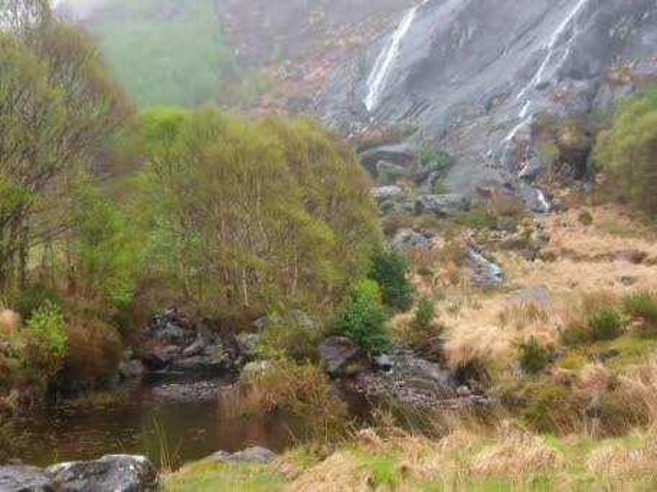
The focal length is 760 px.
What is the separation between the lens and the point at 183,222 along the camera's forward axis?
32495 millimetres

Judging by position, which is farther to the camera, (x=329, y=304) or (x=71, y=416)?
(x=329, y=304)

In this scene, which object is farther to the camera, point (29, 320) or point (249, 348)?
point (249, 348)

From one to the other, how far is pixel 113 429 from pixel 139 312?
458 inches

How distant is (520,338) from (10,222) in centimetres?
1850

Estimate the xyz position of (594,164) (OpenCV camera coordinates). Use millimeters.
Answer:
(25391, -7781, 71501)

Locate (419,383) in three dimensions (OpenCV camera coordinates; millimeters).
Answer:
(2802, 4212, 23181)

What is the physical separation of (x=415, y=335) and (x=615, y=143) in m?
37.7

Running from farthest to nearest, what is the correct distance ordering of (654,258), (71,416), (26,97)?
(654,258)
(26,97)
(71,416)

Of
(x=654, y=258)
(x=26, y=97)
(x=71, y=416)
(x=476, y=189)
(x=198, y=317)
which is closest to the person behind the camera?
(x=71, y=416)

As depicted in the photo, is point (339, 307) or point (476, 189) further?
point (476, 189)

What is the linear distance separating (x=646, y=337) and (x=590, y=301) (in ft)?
18.4

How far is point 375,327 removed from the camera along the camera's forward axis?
89.4 ft

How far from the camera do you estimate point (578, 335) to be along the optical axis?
20863mm

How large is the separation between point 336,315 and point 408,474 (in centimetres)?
1875

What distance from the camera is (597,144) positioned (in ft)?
226

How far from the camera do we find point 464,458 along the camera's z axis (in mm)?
9020

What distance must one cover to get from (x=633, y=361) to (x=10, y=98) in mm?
21716

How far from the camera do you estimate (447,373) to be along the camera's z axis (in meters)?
24.1

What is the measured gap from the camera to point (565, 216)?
6275 cm

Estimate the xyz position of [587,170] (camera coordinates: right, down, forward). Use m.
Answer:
(25.34, -7.42, 73.38)

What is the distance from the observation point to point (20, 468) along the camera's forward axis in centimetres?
1026

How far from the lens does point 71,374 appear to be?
23589mm
